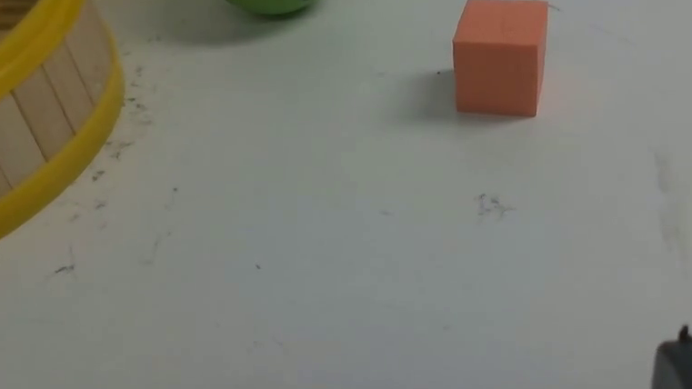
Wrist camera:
Input: distance the surface at (156, 268) and the surface at (318, 268)
(Unit: centimeters) Leave out the unit.
Output: 6
Input: What's the 3D distance the surface at (476, 4) to the surface at (127, 384) (centimeters)? Leave out the unit.
Output: 21
Input: What depth would a depth sensor at the camera report for the surface at (156, 268) (centimeters)? Leave out the unit.
Output: 32
Input: what is the distance from camera to the surface at (476, 4) minus the distance to the surface at (682, 273)
(Unit: centimeters) Leave out the unit.
Output: 7
Input: So how far away from us is the surface at (318, 268) in this picture (centimeters)? Leave out the unit.
Output: 30
Input: Roughly how far is the surface at (139, 290) from the surface at (329, 229) in the actual scene (centimeters)? Leave out the unit.
Output: 7
